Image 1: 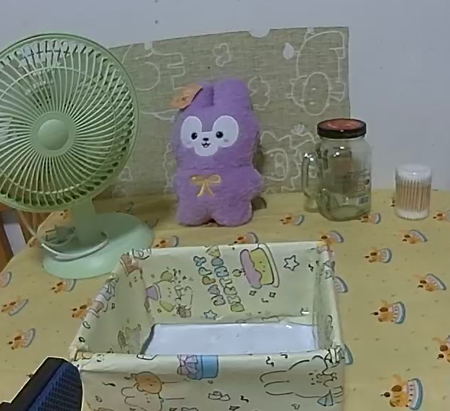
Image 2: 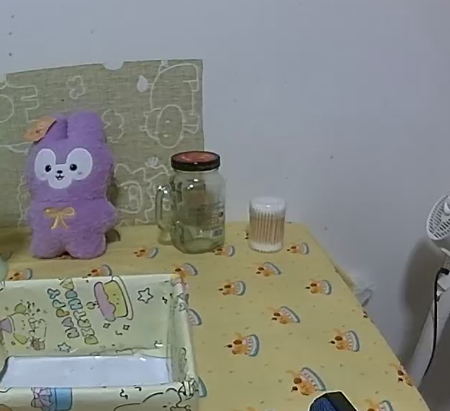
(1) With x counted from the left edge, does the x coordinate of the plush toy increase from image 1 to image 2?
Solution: no
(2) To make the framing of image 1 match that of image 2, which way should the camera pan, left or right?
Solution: right
